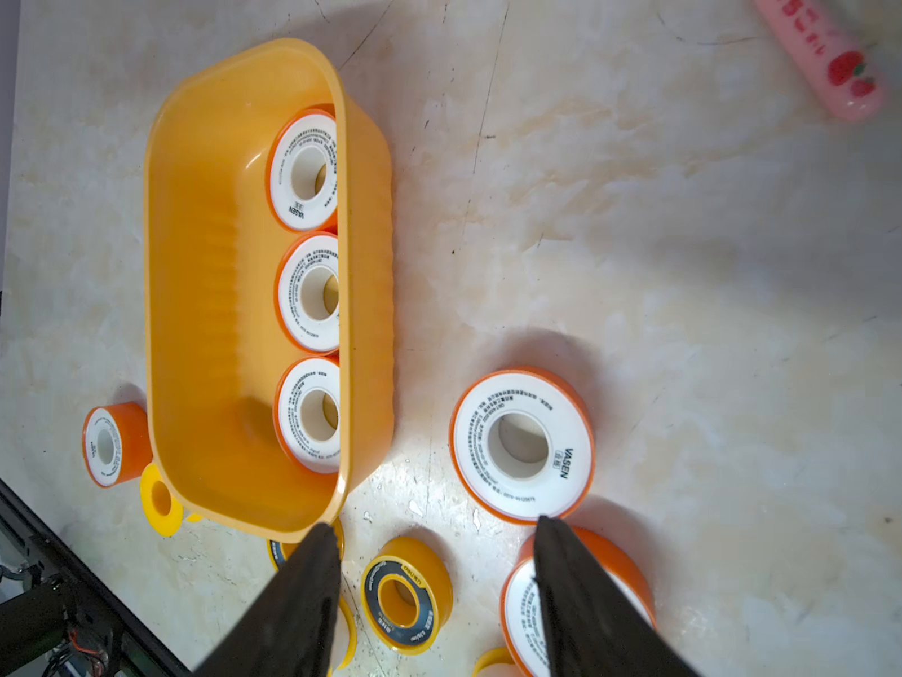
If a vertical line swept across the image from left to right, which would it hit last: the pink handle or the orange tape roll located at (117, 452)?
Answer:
The pink handle
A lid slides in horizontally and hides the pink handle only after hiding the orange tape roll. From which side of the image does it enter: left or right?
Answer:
Left
